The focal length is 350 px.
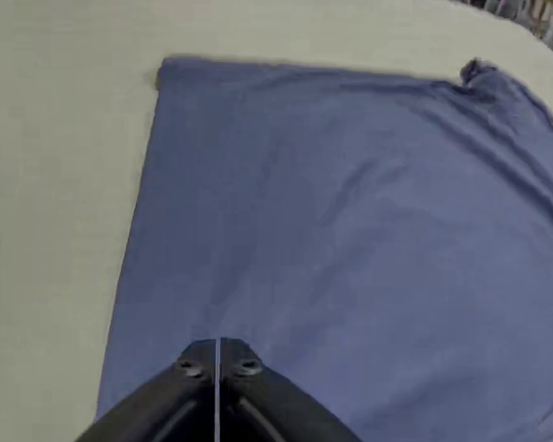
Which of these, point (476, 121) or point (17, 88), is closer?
point (17, 88)

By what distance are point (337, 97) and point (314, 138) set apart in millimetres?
93

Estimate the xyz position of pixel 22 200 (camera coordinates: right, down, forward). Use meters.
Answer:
(-0.209, -0.013, 0.240)

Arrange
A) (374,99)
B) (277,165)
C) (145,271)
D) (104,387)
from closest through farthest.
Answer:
(104,387)
(145,271)
(277,165)
(374,99)

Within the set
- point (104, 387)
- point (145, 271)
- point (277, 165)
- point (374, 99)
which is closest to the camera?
point (104, 387)

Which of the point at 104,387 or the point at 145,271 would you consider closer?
the point at 104,387

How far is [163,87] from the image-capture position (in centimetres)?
36.4

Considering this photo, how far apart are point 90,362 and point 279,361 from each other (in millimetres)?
119

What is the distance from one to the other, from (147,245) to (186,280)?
41mm

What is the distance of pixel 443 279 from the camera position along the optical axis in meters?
0.278

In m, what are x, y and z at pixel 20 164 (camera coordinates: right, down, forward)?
(-0.232, -0.048, 0.261)

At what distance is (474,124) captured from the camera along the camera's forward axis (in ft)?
1.416

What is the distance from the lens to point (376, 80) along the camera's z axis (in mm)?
442

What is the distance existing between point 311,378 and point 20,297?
0.666 feet

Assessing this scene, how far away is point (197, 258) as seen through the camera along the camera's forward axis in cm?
25.0

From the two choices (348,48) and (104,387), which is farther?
(348,48)

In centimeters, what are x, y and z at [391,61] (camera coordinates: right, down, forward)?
(19.3, -24.8, 51.3)

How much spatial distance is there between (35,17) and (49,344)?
61.1 cm

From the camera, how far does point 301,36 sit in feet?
1.714

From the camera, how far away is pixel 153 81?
0.376 meters

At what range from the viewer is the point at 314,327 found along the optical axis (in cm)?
23.6

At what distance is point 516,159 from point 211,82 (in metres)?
0.411

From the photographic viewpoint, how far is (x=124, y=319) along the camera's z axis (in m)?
0.210
